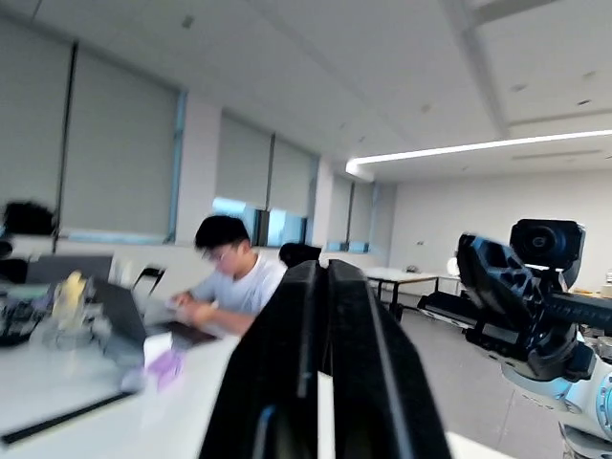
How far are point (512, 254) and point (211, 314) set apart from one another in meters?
1.091

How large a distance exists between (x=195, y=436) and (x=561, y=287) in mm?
620

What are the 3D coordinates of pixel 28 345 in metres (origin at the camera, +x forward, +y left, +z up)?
(0.855, 0.859, -0.291)

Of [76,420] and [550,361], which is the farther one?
[76,420]

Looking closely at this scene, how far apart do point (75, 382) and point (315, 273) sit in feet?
2.924

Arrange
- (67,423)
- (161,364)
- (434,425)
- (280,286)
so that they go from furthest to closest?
(161,364), (67,423), (280,286), (434,425)

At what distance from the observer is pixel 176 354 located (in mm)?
757

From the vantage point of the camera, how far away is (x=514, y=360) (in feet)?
0.645

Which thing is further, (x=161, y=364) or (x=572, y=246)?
(x=161, y=364)

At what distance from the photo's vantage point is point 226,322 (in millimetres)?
1087

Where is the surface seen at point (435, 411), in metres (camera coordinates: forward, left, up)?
(0.053, -0.022, -0.030)

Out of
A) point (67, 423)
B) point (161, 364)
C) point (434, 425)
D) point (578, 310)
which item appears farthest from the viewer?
point (161, 364)

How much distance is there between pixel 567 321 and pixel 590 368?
59 mm

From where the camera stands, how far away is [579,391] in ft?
0.738

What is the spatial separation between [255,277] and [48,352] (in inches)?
26.55

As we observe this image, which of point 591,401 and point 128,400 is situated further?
point 128,400

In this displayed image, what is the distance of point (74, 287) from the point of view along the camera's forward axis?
1.028 metres

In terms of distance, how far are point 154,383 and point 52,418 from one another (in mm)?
185

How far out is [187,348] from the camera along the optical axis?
3.033ft

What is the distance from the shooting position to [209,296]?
1317mm

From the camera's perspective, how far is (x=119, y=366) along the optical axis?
787 millimetres

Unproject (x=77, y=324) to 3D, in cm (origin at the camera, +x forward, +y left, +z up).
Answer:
(101.2, 83.2, -26.8)

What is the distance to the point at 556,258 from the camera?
21.7 cm
